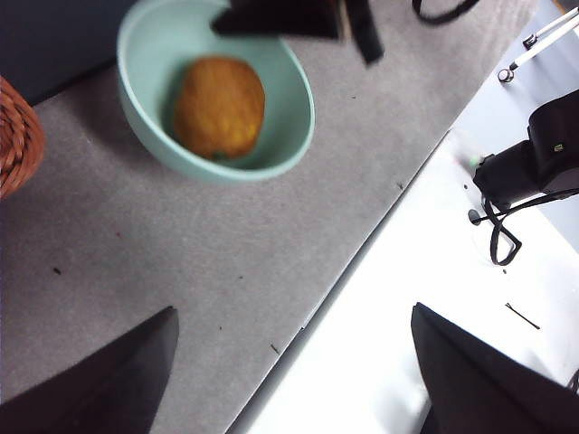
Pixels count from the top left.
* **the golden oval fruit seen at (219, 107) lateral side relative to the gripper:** left
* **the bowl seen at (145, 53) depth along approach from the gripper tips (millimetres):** 184
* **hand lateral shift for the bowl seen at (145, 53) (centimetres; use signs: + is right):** -9.9
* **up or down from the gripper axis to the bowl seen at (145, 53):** up
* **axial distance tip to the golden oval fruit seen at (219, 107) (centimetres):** 17.7
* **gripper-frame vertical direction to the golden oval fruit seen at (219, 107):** up
